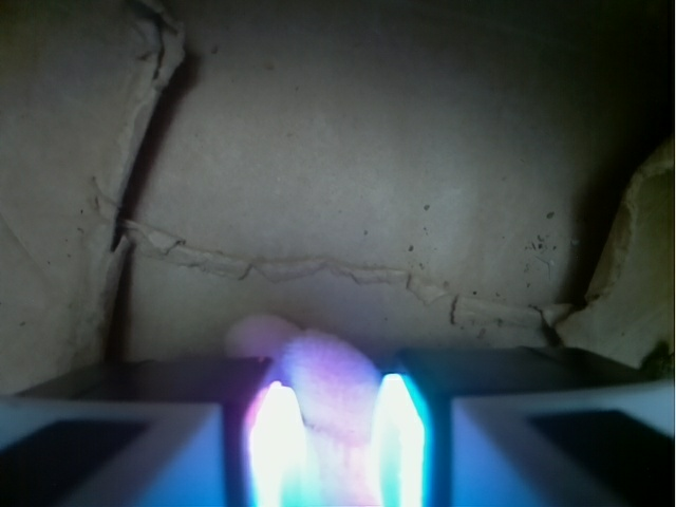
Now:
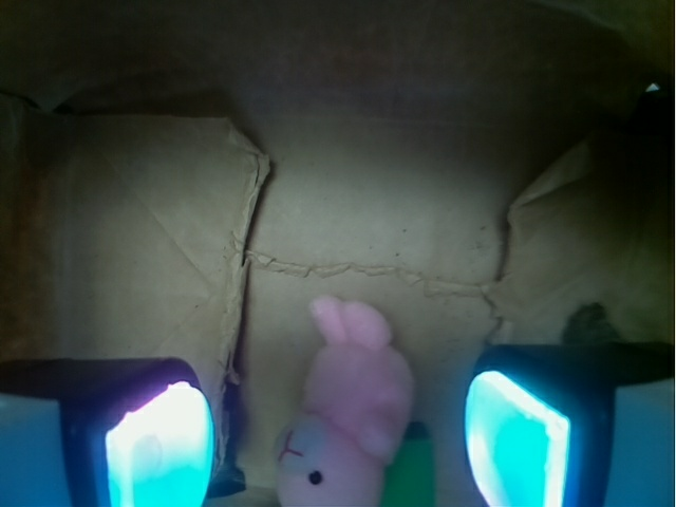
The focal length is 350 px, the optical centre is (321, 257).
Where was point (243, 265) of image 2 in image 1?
[115, 249]
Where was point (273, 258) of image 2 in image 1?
[179, 239]
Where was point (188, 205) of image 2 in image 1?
[18, 123]
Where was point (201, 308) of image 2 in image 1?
[31, 329]
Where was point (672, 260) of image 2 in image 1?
out of view
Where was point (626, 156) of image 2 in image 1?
out of view
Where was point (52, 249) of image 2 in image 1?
out of view
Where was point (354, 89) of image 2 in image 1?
out of view
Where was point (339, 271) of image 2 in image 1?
[306, 273]
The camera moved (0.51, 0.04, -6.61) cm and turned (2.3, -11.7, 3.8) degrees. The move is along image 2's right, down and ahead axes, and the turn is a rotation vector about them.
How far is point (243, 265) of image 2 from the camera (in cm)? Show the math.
Match in image 1: (115, 249)
Lens distortion: small
Corrected for the turn = (115, 249) rotated by (-2.3, 11.7, -3.8) degrees = (202, 273)
Parallax in x = 202 − 243 = -41 px
Pixels from centre = 202 − 321 = -119 px
Depth = (focal length × move right − pixels from centre × move ahead) / parallax = (350 × 0.51 − (-119) × (-6.61)) / (-41) = (178.5 − 786.59) / (-41) = -608.09 / (-41) = 14.8 cm
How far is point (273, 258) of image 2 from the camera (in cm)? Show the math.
Match in image 1: (179, 239)
Lens distortion: small
Corrected for the turn = (179, 239) rotated by (-2.3, 11.7, -3.8) degrees = (257, 260)
Parallax in x = 257 − 273 = -16 px
Pixels from centre = 257 − 321 = -64 px
Depth = (focal length × move right − pixels from centre × move ahead) / parallax = (350 × 0.51 − (-64) × (-6.61)) / (-16) = (178.5 − 423.04) / (-16) = -244.54 / (-16) = 15.3 cm
